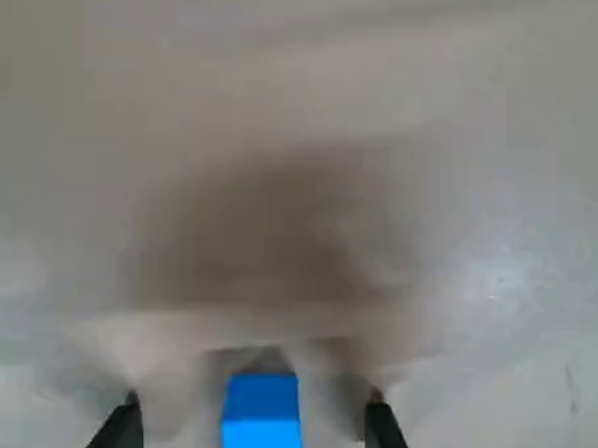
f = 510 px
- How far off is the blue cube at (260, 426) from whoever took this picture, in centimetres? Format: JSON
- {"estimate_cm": 12.1}
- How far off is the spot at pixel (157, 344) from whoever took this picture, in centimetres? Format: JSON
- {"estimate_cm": 13.9}
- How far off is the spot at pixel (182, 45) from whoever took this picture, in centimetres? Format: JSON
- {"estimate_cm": 11.6}
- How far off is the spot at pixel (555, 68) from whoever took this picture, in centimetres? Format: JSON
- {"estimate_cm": 12.0}
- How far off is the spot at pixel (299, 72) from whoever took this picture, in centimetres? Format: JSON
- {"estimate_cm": 11.9}
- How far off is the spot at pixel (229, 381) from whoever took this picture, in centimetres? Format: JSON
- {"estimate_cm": 14.0}
